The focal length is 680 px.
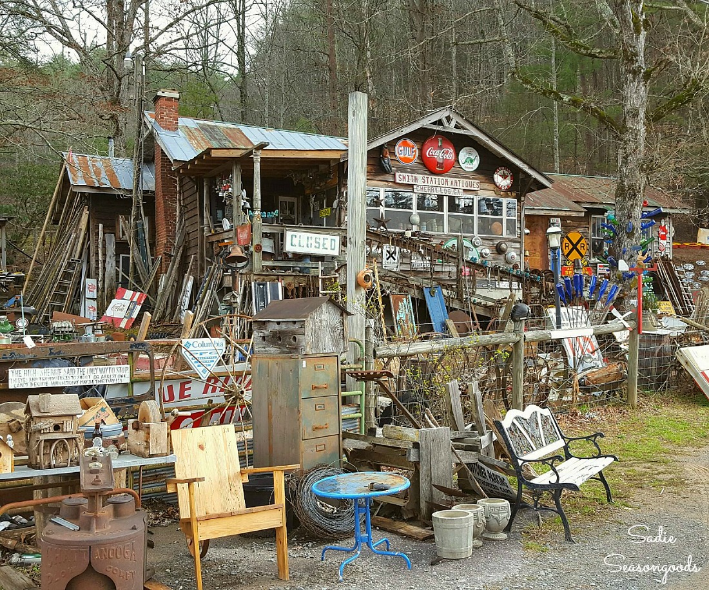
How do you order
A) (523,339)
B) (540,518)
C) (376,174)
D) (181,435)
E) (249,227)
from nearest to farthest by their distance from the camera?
(181,435) → (540,518) → (523,339) → (249,227) → (376,174)

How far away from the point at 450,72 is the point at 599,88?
910 centimetres

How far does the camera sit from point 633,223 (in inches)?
604

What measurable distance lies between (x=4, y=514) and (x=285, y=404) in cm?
254

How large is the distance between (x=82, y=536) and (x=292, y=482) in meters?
2.04

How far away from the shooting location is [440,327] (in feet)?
50.4

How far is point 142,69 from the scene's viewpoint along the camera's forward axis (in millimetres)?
19656

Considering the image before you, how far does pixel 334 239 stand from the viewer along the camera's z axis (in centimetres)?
1425

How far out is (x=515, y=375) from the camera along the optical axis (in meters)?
9.23

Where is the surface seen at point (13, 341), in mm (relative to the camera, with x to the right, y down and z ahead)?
(-6430, 880, 12781)

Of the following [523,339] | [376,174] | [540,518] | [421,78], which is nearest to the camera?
[540,518]

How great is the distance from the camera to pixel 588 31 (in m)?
29.1

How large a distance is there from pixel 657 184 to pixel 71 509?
1970cm

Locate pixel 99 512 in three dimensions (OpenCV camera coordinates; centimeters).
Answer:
(-154, 131, 409)

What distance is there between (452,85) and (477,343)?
22397 mm

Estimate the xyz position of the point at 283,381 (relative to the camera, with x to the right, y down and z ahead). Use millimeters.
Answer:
(-630, 774, 6059)

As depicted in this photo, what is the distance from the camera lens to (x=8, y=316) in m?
20.0

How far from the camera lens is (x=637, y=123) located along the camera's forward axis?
15516 millimetres

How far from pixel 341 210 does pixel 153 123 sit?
6.64 metres

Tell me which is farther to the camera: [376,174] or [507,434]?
[376,174]

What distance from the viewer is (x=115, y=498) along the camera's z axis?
4.38 meters

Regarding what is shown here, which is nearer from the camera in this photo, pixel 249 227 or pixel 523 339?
pixel 523 339

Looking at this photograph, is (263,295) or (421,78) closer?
(263,295)
